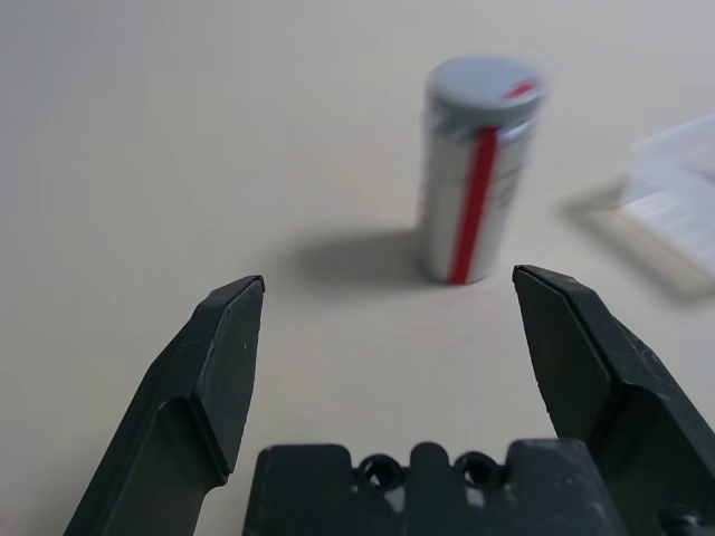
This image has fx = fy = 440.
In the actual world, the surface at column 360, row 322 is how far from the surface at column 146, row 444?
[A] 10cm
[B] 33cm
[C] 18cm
[C]
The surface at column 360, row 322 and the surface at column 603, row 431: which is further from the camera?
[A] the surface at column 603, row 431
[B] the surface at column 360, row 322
[B]
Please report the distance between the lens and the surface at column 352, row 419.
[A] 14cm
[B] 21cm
[B]
